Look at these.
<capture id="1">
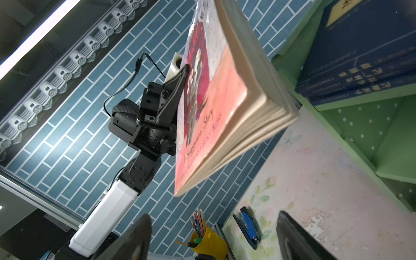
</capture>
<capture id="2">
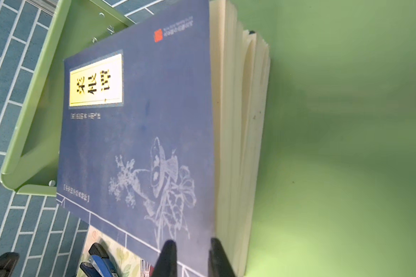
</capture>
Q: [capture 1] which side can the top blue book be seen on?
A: Right
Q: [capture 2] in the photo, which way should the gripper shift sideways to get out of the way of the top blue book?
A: Right
